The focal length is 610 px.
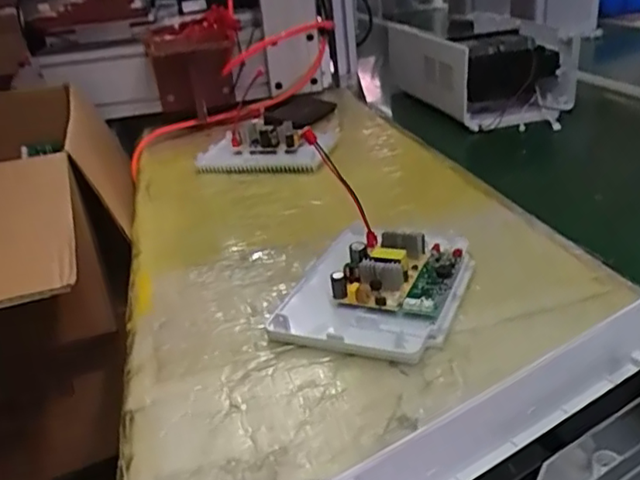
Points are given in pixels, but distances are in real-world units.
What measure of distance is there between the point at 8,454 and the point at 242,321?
0.51 meters

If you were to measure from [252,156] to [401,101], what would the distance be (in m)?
0.51

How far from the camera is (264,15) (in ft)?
3.93

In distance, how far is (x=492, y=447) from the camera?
0.810ft

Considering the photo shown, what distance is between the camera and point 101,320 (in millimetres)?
782

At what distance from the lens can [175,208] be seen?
2.689 feet

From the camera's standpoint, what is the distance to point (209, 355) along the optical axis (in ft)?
1.61

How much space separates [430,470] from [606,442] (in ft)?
0.22

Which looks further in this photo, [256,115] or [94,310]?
[256,115]

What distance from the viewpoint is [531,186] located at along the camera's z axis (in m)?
1.21

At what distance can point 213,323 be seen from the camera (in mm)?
546

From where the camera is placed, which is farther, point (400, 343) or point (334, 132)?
point (334, 132)

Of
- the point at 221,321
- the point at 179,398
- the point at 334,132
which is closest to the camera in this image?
the point at 179,398

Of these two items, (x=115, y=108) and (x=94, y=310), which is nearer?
(x=94, y=310)

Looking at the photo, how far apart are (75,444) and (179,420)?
1.799 feet

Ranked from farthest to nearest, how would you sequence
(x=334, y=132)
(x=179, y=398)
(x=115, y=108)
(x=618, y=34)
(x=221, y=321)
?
(x=618, y=34)
(x=115, y=108)
(x=334, y=132)
(x=221, y=321)
(x=179, y=398)

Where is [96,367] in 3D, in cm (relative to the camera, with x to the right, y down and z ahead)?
(-30.3, 17.3, 83.3)

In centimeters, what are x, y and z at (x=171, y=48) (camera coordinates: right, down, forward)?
(-24.8, -32.0, 102.7)

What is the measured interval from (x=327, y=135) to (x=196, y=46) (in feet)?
0.93

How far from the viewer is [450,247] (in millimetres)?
568

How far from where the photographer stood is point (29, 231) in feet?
2.04

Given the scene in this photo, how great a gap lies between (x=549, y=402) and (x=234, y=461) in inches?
8.40

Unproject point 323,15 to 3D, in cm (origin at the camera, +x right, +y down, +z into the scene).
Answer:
(0.7, -42.9, 117.2)
